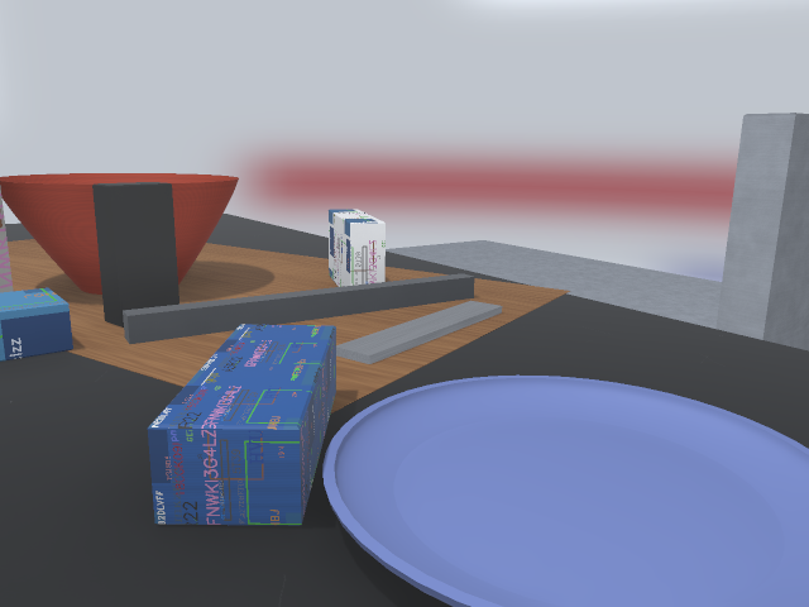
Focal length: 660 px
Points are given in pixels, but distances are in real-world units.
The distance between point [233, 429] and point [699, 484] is 150 mm.
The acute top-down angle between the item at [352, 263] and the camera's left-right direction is 75 deg.
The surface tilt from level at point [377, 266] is 90 deg.
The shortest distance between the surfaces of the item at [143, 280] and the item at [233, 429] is 140 mm.
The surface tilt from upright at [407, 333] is 89 deg.
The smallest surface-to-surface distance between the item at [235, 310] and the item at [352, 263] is 11 mm.
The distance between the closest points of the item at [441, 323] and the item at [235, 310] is 22 mm.
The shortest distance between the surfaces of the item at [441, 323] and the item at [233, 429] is 42 mm.
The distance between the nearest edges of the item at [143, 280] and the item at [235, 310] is 23 mm.
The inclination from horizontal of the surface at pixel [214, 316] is 90 deg.
